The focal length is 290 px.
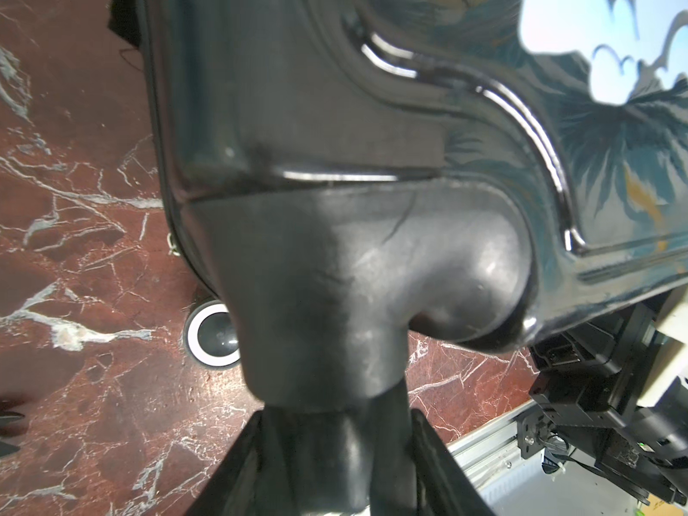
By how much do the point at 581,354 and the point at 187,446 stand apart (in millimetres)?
344

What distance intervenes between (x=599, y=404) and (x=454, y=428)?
0.793ft

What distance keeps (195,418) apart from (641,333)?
0.38m

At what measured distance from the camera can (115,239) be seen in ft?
0.74

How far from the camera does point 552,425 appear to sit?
0.50 m

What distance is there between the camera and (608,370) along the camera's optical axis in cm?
21.7

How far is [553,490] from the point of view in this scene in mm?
530

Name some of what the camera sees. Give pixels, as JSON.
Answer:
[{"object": "wheel", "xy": [210, 334]}]

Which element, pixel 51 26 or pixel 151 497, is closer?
pixel 51 26

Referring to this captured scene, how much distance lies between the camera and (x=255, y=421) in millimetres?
85

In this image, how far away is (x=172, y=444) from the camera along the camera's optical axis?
10.21 inches

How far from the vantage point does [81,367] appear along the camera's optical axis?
225 mm

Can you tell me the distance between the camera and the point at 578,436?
455 mm

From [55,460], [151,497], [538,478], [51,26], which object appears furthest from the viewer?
[538,478]

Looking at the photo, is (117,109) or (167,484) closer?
(117,109)

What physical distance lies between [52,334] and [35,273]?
0.04 metres

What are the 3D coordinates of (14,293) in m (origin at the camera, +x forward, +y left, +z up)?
(0.204, 0.241, -0.024)

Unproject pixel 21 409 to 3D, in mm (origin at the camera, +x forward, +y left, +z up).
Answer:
(212, 245, -107)
